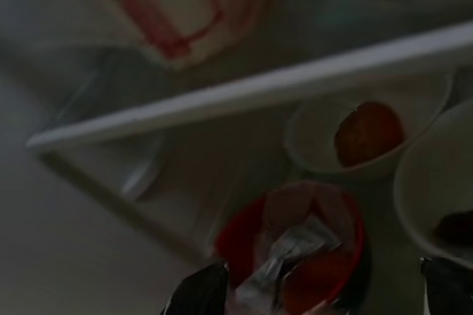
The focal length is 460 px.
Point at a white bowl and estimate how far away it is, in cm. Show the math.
Position in the image: (417, 99)
Edges: (287, 153), (436, 116)
Size in pixels = √((436 − 287)² + (153 − 116)²) = 154 px
Physical size ≈ 13.6 cm
Depth = focal length × physical size / size in pixels = 460 × 13.6 / 154 = 40.6 cm
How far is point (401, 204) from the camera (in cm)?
32.9
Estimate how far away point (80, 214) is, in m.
0.292
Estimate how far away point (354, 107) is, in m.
0.448
